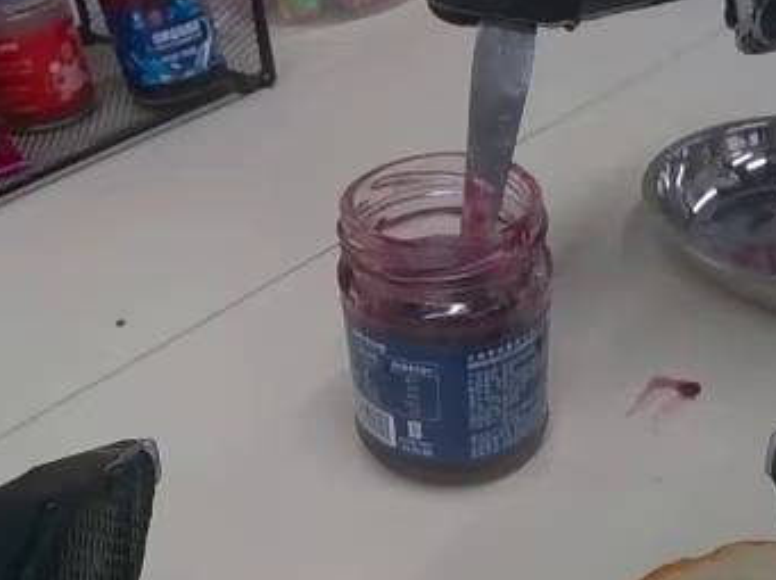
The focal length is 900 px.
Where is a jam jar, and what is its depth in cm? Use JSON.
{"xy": [447, 308], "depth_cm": 21.5}
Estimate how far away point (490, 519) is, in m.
0.24
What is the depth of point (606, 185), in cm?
38.4
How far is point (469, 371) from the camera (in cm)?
22.5
